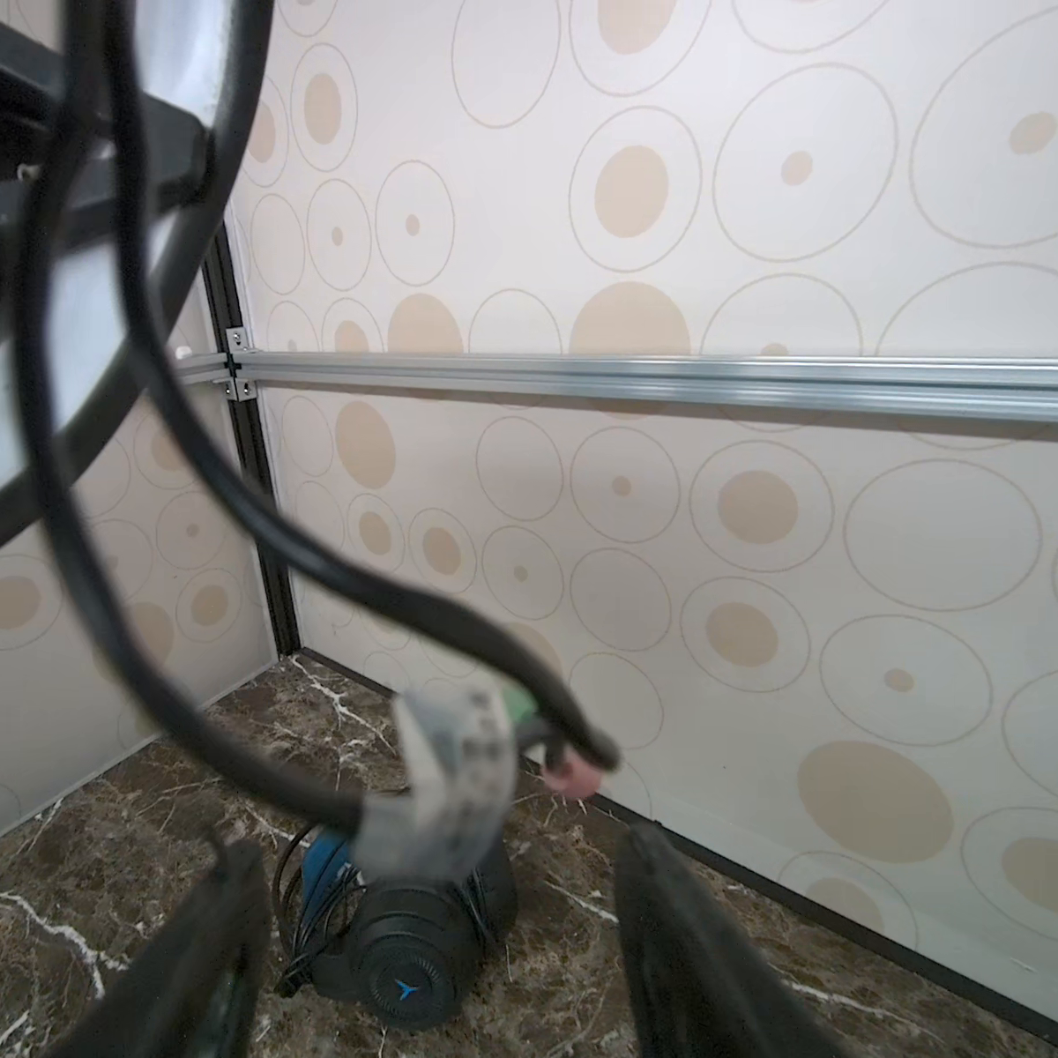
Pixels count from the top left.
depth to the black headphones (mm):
426
